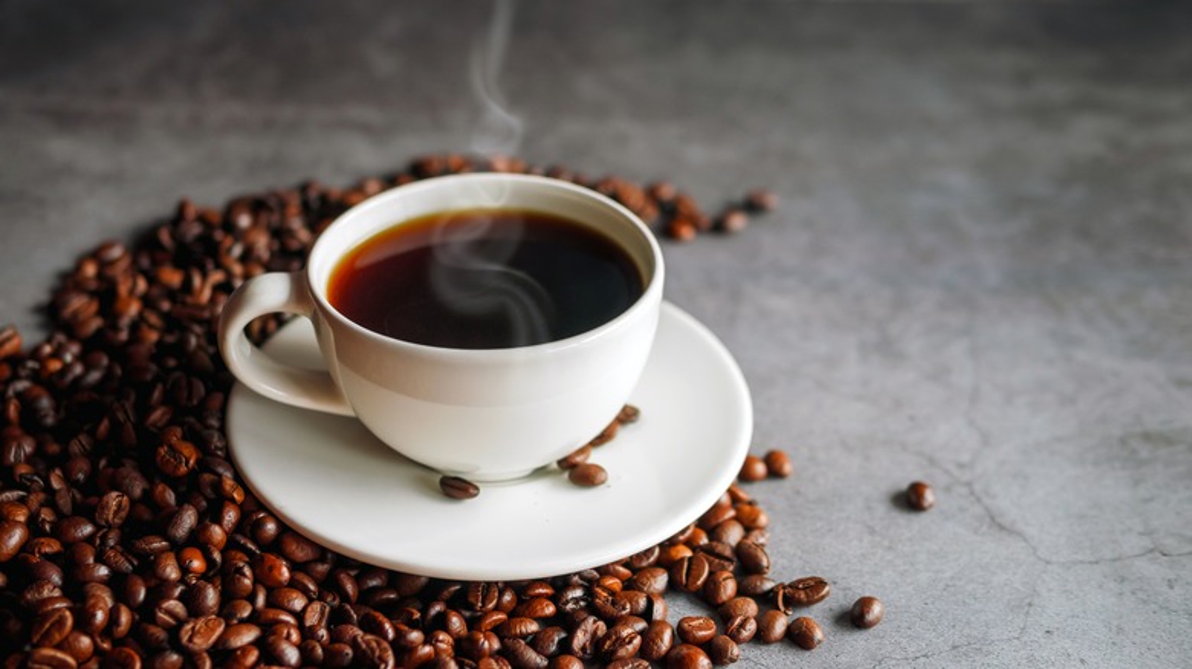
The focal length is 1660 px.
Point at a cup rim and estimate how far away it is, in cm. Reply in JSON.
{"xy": [492, 353], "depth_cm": 40.5}
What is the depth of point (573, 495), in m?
0.439
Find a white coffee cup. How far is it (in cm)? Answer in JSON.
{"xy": [457, 382], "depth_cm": 41.0}
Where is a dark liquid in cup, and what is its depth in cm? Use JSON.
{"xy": [486, 280], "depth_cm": 46.3}
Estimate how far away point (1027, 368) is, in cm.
56.1
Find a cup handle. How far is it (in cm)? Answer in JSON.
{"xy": [260, 361], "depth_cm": 44.7}
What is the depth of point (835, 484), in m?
0.500
